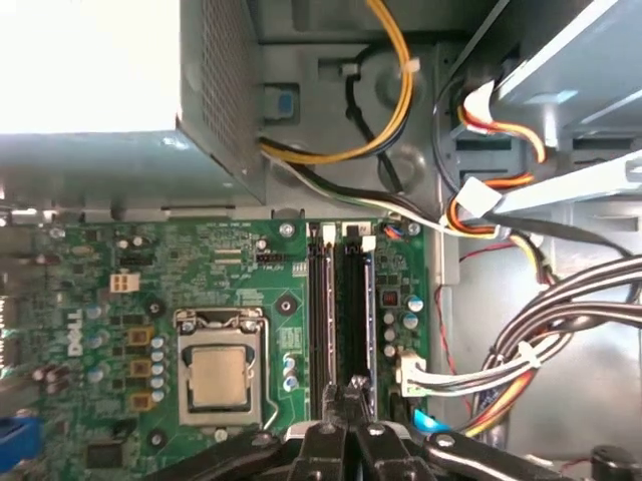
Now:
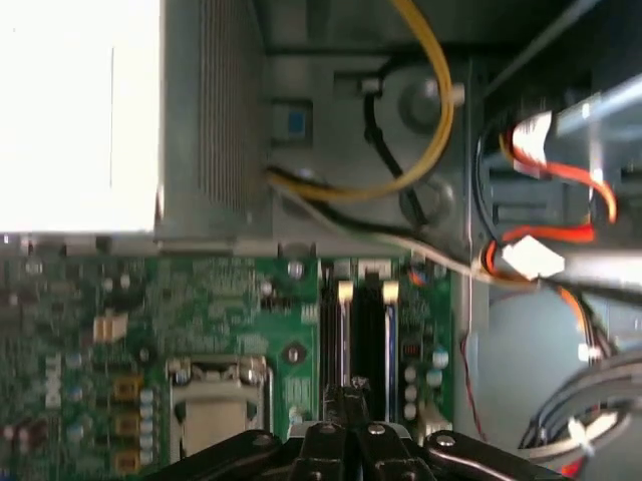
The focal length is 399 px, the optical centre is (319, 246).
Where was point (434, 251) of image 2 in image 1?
[408, 211]
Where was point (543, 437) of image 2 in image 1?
[500, 359]
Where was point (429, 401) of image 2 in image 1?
[408, 345]
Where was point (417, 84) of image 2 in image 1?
[391, 68]
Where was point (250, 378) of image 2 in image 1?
[248, 326]
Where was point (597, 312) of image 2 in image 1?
[547, 255]
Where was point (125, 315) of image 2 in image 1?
[138, 273]
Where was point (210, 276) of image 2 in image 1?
[211, 237]
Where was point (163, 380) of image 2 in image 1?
[171, 329]
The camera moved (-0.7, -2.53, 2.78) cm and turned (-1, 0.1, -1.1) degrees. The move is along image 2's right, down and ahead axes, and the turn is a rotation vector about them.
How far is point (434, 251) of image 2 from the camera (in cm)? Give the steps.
Same point in image 1: (408, 211)
Lens distortion: small
With the camera's turn undone = (408, 211) rotated by (1, -0.1, 1.1) degrees = (408, 206)
Disparity in y = 206 - 251 = -45 px
Pixels from centre = 206 - 246 = -40 px
Depth = (focal length · move down - pixels from centre · move ahead) / disparity = (399 · (-2.53) - (-40) · 2.78) / (-45) = (-1009.47 - (-111.2)) / (-45) = -898.27 / (-45) = 20.0 cm
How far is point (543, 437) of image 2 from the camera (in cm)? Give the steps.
Same point in image 1: (500, 359)
Lens distortion: small
With the camera's turn undone = (500, 359) rotated by (1, -0.1, 1.1) degrees = (496, 355)
Disparity in y = 355 - 437 = -82 px
Pixels from centre = 355 - 246 = 109 px
Depth = (focal length · move down - pixels from centre · move ahead) / disparity = (399 · (-2.53) - 109 · 2.78) / (-82) = (-1009.47 - 303.02) / (-82) = -1312.49 / (-82) = 16.0 cm
